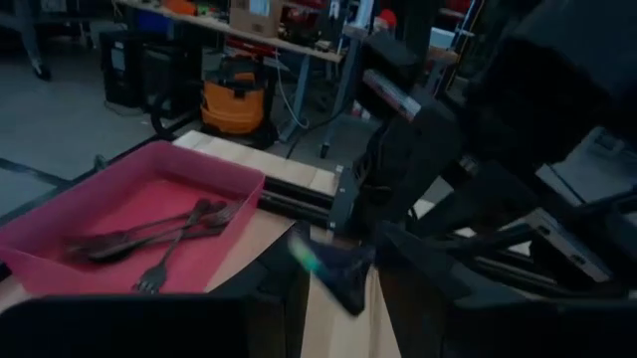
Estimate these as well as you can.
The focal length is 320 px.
Does the dark grey metal fork @ x=151, y=281 appear on the left or right relative to the tool tip? Reply in plain English.
=> Compared with the jaws, the dark grey metal fork @ x=151, y=281 is off to the left.
Determine if the end effector, advanced 50 centimeters along its pointing direction, would still be short of the dark grey metal fork @ x=151, y=281. Answer yes or no.
=> no
